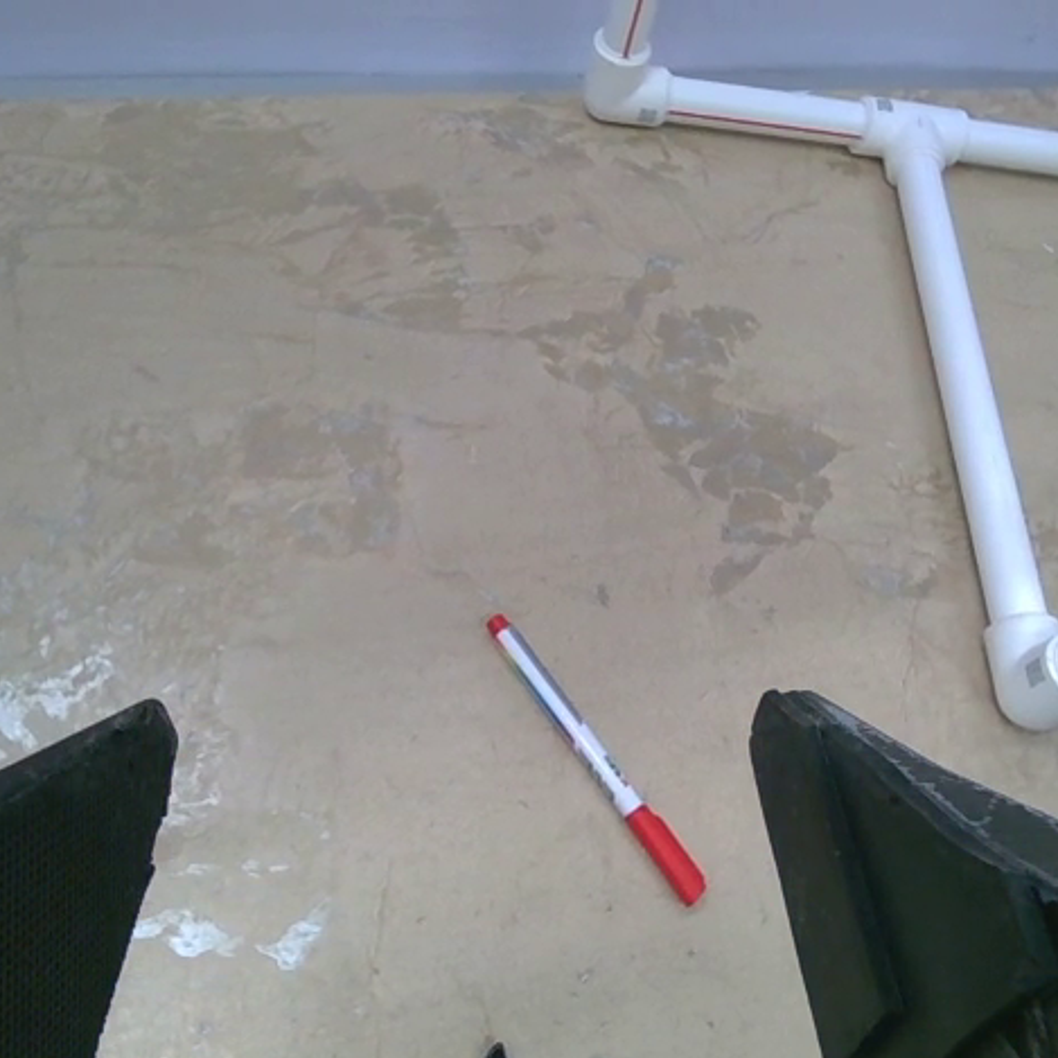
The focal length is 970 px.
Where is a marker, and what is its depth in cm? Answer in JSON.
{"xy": [653, 833], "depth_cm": 38.8}
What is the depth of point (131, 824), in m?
0.118
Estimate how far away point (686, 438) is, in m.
0.489
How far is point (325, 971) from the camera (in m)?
0.356
